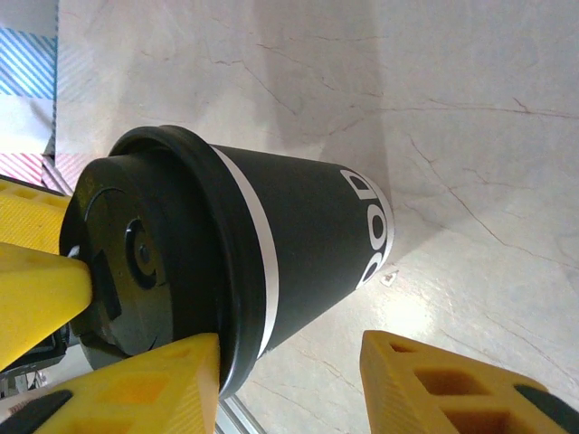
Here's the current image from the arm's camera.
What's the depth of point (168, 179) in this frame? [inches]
3.5 inches
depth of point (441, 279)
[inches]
6.3 inches
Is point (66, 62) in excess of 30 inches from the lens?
no
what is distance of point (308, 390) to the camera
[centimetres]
22.5 centimetres
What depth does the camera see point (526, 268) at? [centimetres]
13.7 centimetres
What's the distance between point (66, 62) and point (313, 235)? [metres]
0.483 metres
